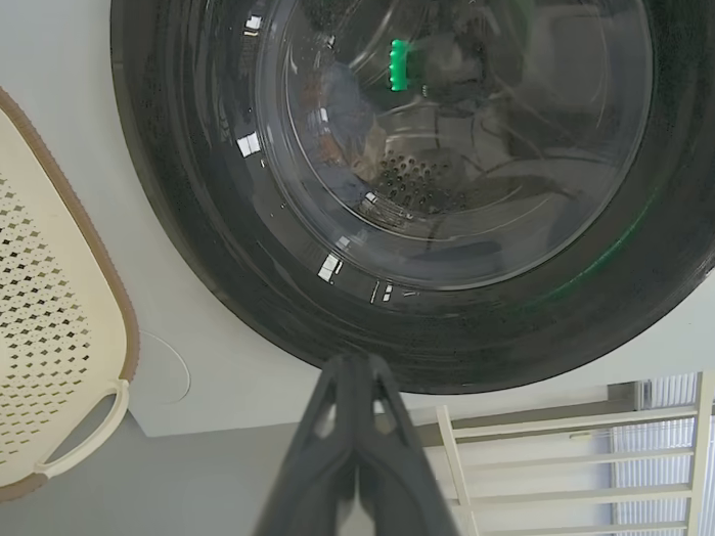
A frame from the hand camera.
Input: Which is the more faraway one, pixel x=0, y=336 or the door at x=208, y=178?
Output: pixel x=0, y=336
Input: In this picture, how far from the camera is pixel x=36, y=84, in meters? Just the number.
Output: 0.405
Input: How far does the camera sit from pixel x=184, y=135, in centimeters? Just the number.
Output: 37.2
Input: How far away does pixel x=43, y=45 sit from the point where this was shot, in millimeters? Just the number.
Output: 390
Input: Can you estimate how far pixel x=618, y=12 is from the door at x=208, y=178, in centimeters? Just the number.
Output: 31.3
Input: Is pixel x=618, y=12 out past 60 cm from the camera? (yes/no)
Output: no
